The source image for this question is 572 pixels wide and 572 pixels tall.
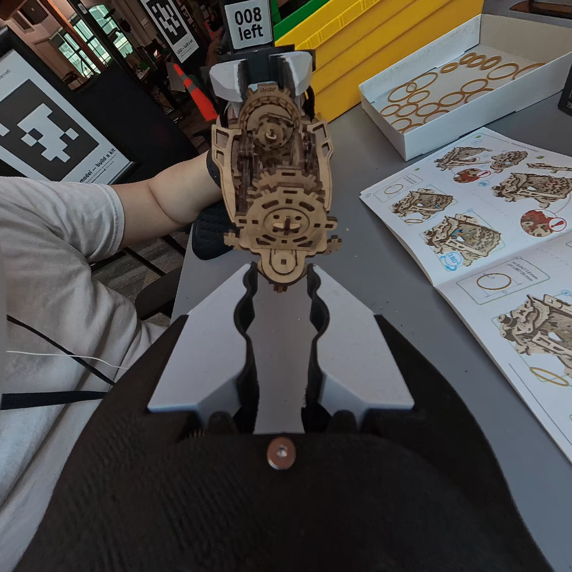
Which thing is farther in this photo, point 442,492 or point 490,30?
point 490,30

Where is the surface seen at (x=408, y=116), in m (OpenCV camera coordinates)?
(0.168, -0.234, 0.330)

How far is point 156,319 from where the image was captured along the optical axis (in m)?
1.408

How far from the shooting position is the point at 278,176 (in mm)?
116

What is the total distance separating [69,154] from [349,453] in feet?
2.832

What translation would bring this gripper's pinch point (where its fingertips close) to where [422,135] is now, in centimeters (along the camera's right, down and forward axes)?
(15.1, -15.2, 11.1)

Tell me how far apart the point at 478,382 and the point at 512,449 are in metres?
0.035

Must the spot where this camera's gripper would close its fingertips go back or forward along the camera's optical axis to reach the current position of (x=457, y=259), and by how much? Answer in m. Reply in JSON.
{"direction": "forward", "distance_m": 0.038}

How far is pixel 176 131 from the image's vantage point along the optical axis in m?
1.312

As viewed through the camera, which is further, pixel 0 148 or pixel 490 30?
pixel 0 148

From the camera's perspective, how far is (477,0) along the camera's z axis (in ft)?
1.130

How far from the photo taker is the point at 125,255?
233.6cm

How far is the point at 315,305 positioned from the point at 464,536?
0.075m

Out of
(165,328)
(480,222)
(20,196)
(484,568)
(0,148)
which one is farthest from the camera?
(0,148)

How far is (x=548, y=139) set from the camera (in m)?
0.220

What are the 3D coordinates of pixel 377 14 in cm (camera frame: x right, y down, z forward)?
(12.5, -36.9, 32.6)

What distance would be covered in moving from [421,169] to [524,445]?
254 mm

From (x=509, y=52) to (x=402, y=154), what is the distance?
0.195 metres

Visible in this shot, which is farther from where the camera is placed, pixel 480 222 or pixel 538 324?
pixel 480 222

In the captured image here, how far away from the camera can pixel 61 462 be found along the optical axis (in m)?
0.246

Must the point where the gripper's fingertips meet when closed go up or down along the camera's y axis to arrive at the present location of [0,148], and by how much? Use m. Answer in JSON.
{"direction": "up", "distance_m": 0.286}

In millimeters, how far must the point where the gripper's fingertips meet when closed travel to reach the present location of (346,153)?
280

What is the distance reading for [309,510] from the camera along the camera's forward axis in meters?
0.043

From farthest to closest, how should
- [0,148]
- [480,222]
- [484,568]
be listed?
[0,148] → [480,222] → [484,568]

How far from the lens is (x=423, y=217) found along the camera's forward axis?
0.721 ft

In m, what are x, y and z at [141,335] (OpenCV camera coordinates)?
(-0.231, 0.079, 0.383)

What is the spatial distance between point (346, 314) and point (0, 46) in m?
0.858
